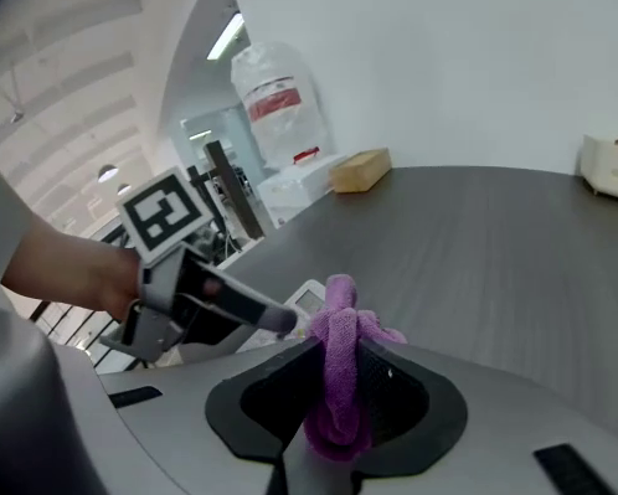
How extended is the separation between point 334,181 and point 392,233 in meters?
0.316

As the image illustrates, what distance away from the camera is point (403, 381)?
0.189 ft

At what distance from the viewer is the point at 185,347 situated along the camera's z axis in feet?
0.825

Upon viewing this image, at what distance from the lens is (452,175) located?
404 millimetres

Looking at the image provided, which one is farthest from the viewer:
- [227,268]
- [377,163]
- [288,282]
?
[377,163]

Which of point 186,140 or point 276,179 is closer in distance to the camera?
point 276,179

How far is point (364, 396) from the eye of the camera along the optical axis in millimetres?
86

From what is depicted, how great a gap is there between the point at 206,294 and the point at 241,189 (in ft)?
6.725

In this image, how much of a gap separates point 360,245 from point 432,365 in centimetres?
25.8

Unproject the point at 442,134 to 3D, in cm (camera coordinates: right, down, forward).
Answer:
(39.7, -35.2, 43.0)

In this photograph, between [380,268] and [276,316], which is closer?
[276,316]

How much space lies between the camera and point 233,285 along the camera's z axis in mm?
155

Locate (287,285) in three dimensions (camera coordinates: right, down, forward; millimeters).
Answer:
(-35, 60, 291)

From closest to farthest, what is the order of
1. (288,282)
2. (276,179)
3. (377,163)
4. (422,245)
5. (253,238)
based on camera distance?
(422,245) < (288,282) < (377,163) < (276,179) < (253,238)

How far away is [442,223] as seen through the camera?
267 mm

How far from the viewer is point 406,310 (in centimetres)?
17.8

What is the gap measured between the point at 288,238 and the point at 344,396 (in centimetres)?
36.5

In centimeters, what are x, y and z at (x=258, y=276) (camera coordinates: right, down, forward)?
(-9.4, 5.3, 34.6)

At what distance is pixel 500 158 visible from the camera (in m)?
0.339

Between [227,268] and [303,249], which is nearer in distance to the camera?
[303,249]

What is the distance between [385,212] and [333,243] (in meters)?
0.136

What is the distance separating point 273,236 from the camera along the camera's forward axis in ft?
1.553

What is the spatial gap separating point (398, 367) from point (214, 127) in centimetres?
487.1
